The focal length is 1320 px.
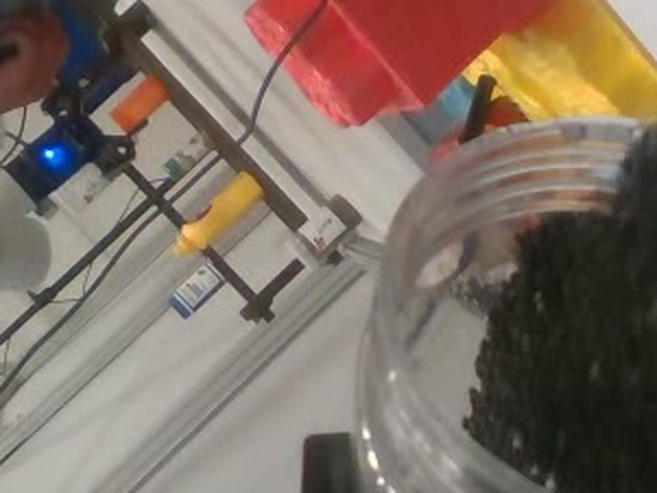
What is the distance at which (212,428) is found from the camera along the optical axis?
3.070 metres

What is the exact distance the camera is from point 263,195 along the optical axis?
97.89 inches

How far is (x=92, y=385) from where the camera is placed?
406.4 cm

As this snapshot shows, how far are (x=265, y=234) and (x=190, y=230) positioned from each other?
689 millimetres

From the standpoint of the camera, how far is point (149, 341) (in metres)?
3.965

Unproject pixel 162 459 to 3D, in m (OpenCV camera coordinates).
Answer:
(-0.393, 0.505, 3.122)

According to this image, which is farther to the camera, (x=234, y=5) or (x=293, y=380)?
(x=293, y=380)

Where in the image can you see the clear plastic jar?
(607, 395)

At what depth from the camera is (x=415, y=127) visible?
4.903ft

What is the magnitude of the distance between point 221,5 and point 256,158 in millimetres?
745

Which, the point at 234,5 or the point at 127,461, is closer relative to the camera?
the point at 234,5

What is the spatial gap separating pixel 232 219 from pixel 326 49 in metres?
1.484

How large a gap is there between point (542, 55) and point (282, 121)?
1.150 m

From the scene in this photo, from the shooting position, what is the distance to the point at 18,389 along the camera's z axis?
4544 millimetres

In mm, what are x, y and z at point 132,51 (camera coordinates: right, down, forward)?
(-382, -381, 2574)

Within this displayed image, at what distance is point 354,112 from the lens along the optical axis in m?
0.969

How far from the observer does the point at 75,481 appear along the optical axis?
3465mm
